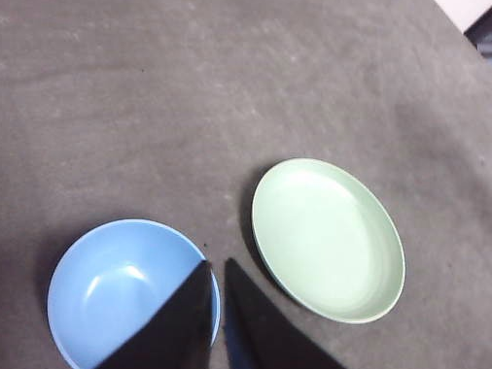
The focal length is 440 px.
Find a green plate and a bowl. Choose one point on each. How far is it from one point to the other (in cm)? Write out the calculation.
Green plate: pixel (327, 239), depth ≈ 52.5 cm
Bowl: pixel (124, 268), depth ≈ 40.5 cm
Difference in the image plane ≈ 21.5 cm
Depth difference = 52.5 - 40.5 = 12.0 cm
Straight-line distance = √(difference in the image plane² + depth difference²) = √(21.5² + 12.0²) = 24.6 cm
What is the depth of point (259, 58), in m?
0.669
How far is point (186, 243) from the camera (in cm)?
39.9
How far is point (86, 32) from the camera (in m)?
0.557
